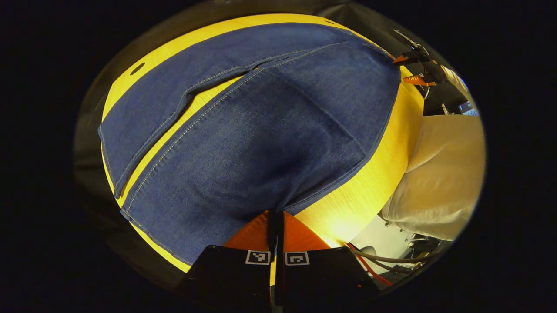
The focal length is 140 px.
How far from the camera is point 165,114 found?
0.134m

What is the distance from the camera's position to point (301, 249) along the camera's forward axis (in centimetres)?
7.4

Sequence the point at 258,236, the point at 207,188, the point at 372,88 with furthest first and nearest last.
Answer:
1. the point at 372,88
2. the point at 207,188
3. the point at 258,236

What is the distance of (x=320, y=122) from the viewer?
0.156 meters

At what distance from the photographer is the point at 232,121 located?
14.4cm

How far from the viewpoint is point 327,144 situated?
0.153m

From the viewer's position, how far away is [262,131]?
0.481 feet

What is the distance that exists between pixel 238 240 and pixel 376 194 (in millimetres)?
188

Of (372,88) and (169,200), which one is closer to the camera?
(169,200)

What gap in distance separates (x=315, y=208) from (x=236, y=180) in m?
0.094

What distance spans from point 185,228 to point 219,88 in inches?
8.16

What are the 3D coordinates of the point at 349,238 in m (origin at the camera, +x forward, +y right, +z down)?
(0.145, 0.098, 0.125)

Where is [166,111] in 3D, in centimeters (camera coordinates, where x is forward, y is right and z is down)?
(13.4, -15.5, -7.7)

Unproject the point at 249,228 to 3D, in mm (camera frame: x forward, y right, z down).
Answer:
(101, -24, 65)

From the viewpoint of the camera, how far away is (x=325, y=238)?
14.2 cm

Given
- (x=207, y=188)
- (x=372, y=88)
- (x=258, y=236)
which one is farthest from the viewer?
(x=372, y=88)

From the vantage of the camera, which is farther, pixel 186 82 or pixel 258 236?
pixel 186 82

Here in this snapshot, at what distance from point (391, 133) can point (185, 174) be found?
0.314 m

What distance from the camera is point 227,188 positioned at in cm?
13.3

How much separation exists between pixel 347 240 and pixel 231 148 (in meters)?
0.203

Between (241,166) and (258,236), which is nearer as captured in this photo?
(258,236)

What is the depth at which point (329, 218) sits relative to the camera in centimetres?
14.6

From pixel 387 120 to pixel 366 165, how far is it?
112 mm
